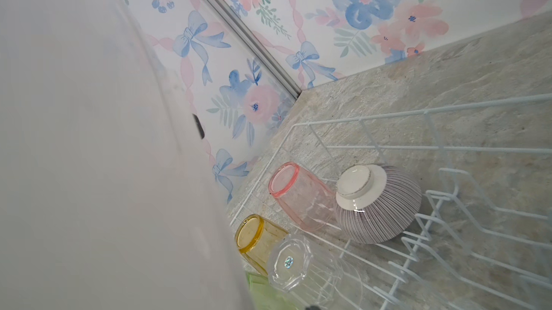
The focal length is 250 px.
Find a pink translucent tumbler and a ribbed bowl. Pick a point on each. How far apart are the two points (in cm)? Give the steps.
Pink translucent tumbler: pixel (301, 193), depth ~ 39.0 cm
Ribbed bowl: pixel (371, 225), depth ~ 30.3 cm
Offset across the image ~ 7.0 cm
Depth offset = 39.0 - 30.3 = 8.7 cm
Straight-line distance = sqrt(offset across the image**2 + depth offset**2) = sqrt(7.0**2 + 8.7**2) = 11.2 cm
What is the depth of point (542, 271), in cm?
21.9
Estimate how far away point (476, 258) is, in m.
0.257
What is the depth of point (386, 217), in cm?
29.8
